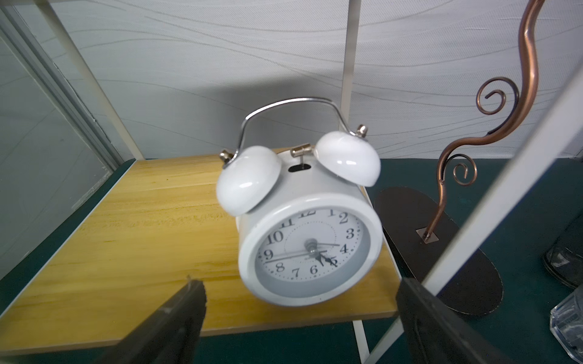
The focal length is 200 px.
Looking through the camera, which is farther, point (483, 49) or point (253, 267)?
point (483, 49)

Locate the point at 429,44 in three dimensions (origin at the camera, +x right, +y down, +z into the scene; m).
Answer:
(0.252, -0.235, 0.380)

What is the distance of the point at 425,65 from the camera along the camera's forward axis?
0.404 m

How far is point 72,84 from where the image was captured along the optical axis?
456mm

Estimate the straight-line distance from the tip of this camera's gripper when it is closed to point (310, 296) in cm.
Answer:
3.6

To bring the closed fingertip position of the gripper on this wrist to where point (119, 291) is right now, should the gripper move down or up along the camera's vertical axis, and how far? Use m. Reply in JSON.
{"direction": "down", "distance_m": 0.028}

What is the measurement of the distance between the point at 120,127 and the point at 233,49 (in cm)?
25.4

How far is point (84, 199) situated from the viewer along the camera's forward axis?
19.90 inches

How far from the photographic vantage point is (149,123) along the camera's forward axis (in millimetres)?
517

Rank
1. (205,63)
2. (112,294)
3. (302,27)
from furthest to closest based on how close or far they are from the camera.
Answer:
(205,63)
(302,27)
(112,294)

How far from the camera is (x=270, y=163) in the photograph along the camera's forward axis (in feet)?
0.316

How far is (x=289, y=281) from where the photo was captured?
127 millimetres

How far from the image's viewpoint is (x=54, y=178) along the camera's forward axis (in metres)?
0.449

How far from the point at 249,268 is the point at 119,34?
535 mm

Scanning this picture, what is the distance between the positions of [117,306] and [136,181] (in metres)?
0.148

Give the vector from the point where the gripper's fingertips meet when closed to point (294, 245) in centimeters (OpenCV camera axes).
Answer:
(-0.5, -1.5, 2.5)

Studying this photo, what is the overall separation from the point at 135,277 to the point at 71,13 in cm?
51.8

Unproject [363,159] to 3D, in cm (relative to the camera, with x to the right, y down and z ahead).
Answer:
(3.5, -0.9, 10.3)

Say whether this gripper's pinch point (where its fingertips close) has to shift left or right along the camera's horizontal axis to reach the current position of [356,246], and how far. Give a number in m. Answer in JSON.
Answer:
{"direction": "right", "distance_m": 0.034}

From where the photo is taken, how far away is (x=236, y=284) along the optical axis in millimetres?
154

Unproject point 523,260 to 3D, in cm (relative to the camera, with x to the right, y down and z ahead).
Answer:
(36.6, 12.2, 32.5)

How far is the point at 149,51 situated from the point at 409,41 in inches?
20.10

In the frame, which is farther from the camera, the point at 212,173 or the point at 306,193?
the point at 212,173

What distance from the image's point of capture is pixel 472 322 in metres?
0.271

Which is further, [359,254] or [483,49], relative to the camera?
[483,49]

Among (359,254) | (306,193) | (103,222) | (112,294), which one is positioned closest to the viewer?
(306,193)

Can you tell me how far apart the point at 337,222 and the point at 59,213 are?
2.136 ft
